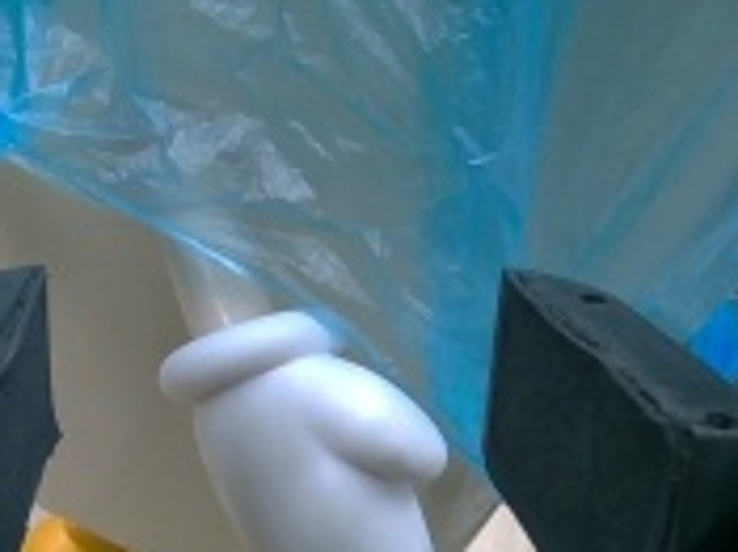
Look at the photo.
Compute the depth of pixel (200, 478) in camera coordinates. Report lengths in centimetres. 23.0 centimetres
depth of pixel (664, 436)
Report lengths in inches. 3.0 inches
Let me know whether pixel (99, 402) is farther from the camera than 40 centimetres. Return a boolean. false
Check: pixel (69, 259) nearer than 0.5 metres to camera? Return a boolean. true
